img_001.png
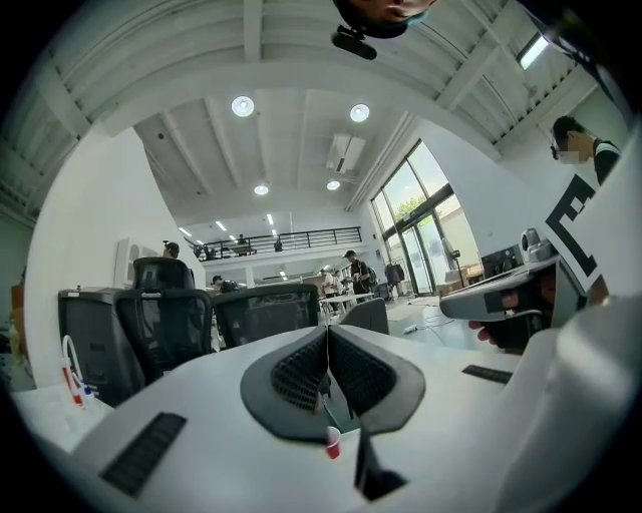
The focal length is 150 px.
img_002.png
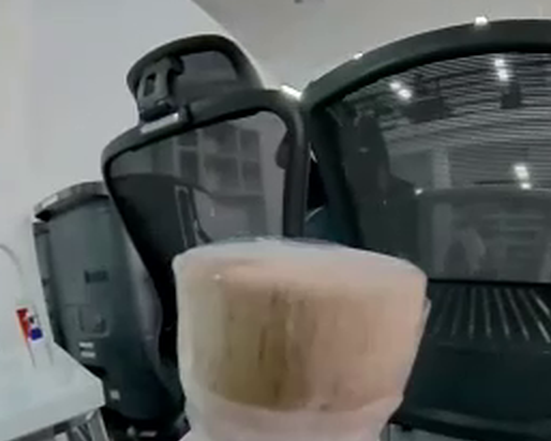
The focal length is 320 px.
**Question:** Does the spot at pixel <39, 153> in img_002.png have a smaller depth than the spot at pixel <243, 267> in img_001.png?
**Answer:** Yes.

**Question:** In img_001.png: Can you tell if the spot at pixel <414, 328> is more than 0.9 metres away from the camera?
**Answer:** Yes.

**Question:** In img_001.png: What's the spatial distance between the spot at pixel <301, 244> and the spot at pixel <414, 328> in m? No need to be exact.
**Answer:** Around 5.0 metres.

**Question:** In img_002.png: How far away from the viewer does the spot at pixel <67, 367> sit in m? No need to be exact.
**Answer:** Around 0.6 metres.

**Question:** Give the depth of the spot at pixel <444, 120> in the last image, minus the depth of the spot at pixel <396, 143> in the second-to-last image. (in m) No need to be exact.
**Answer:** -3.1 metres.

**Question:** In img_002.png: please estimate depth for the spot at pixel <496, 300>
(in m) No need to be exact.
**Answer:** Around 0.4 metres.

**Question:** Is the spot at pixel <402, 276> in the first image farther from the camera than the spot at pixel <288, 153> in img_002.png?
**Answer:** Yes.

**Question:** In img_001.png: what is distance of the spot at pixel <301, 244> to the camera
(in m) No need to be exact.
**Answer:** Around 6.1 metres.

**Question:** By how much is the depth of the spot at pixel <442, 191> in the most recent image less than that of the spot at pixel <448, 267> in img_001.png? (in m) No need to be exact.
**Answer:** 2.8 metres.

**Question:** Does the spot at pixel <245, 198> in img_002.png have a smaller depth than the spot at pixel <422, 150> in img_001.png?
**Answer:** Yes.

